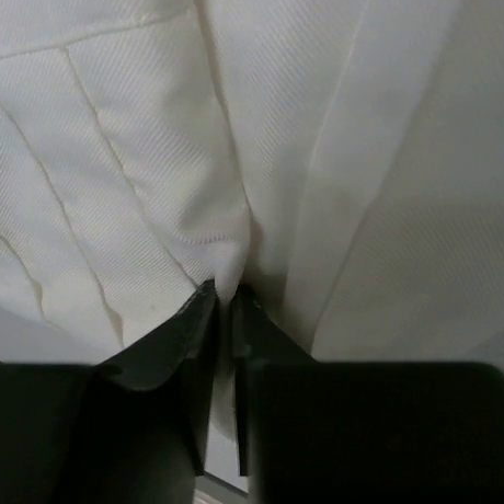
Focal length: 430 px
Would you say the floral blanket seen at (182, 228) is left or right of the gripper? not visible
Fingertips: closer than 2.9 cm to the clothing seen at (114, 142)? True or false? false
